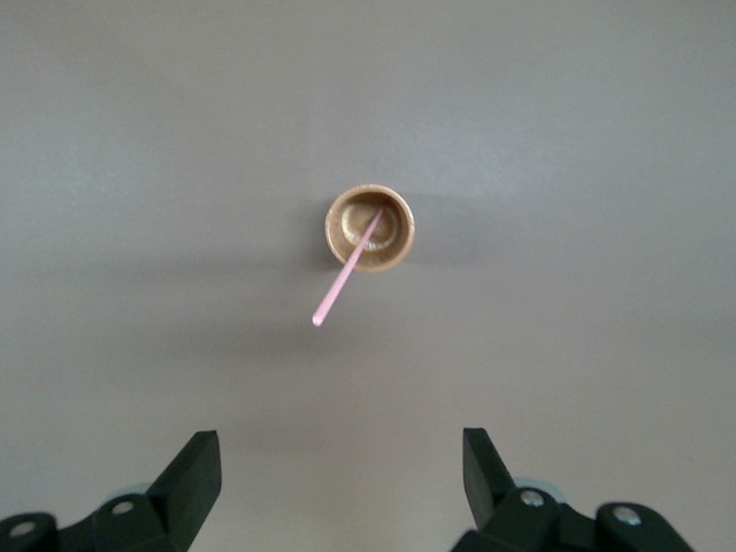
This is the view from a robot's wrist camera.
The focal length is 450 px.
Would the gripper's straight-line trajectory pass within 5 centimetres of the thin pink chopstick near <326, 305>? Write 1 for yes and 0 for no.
1
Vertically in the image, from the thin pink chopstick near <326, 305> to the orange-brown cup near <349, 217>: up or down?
Up
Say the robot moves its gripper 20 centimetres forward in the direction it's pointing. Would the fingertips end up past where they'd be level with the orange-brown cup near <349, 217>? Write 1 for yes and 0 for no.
0
